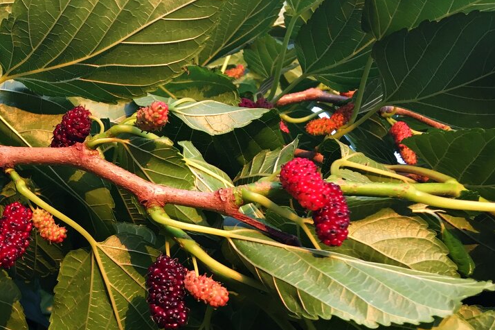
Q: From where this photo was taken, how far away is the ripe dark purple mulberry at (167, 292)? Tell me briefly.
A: 28.8 cm from the camera.
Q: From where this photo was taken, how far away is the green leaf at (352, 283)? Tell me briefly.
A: 26.6 cm from the camera.
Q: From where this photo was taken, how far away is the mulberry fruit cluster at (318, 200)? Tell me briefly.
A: 25.9 cm from the camera.
